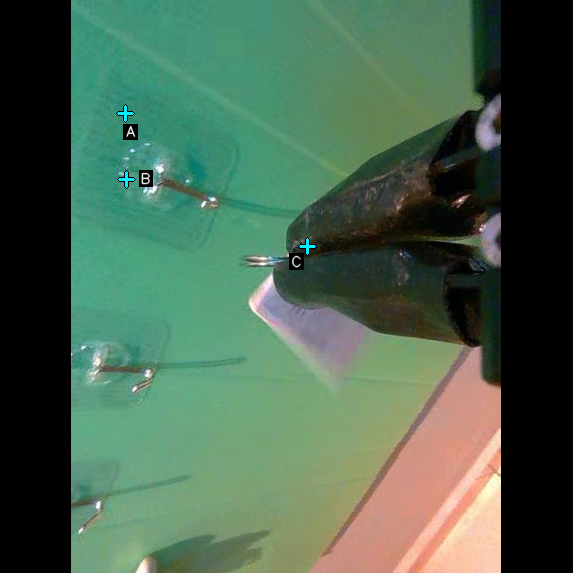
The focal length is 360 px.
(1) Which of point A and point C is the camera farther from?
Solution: It's point A.
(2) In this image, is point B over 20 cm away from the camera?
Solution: No.
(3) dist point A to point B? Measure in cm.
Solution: roughly 2.3 cm
